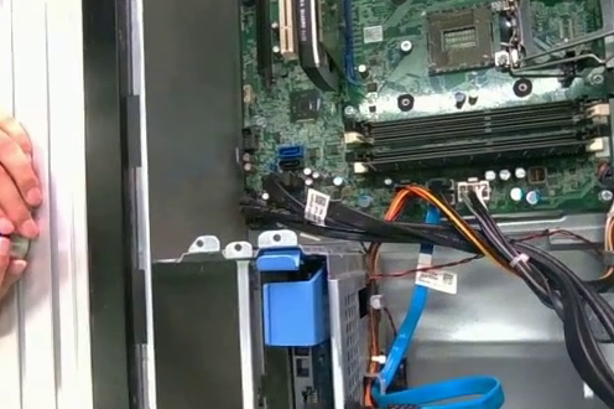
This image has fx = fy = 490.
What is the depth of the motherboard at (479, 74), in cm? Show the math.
Real span ≈ 24.8 cm
Edges: (243, 74), (610, 74)
Apparent span = 610 - 243 = 367 px
Depth = focal length * real span / apparent span = 490 * 24.8 / 367 = 33.1 cm
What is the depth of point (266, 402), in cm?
21.1
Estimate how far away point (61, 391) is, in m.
0.428
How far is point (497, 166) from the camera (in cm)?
31.4
